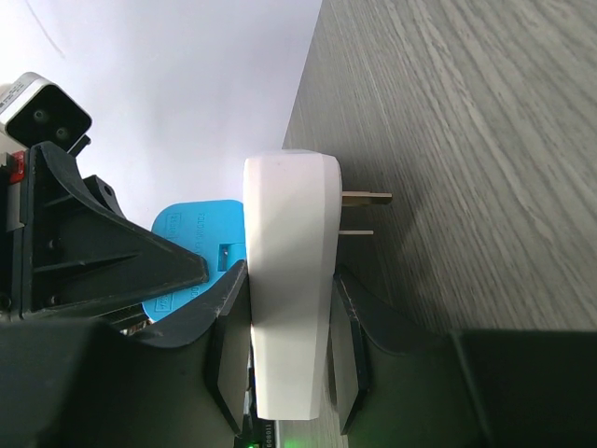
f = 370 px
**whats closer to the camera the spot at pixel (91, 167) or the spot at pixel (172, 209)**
spot at pixel (172, 209)

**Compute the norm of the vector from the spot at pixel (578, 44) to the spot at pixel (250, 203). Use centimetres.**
8.6

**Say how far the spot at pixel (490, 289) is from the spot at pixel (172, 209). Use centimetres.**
16.7

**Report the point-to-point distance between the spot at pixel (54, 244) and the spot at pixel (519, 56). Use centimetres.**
20.8

